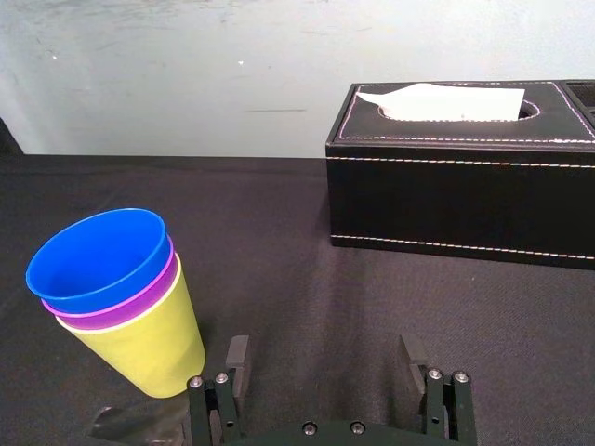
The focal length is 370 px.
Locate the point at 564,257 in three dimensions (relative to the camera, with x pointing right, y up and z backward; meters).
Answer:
(0.192, -0.021, -0.264)

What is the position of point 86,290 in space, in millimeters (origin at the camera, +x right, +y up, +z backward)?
(-117, -34, -199)

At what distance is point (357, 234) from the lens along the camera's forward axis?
299 millimetres

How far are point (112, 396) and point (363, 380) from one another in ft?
0.516

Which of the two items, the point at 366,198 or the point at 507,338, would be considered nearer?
the point at 507,338

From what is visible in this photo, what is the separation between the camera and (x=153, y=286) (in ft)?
0.553

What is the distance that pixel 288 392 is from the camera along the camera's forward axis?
0.718 ft

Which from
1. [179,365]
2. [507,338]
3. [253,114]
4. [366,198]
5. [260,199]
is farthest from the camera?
[253,114]

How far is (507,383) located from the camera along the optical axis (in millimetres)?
209

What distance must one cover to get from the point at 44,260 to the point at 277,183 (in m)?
0.253

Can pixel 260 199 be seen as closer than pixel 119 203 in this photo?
Yes

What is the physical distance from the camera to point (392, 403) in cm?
20.7

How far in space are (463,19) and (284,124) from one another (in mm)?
333

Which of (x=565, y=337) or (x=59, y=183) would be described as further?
(x=59, y=183)

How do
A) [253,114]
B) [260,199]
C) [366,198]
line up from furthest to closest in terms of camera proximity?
1. [253,114]
2. [260,199]
3. [366,198]

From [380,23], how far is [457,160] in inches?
16.31

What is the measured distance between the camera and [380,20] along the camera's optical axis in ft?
1.806

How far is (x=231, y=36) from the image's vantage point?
0.619 meters

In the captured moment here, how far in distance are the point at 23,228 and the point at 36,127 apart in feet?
2.035

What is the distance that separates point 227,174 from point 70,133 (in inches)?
24.87

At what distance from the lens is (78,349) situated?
259mm

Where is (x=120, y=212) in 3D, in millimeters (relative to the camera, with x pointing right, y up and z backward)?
(-97, 9, -196)

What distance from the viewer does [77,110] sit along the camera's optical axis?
79.5cm
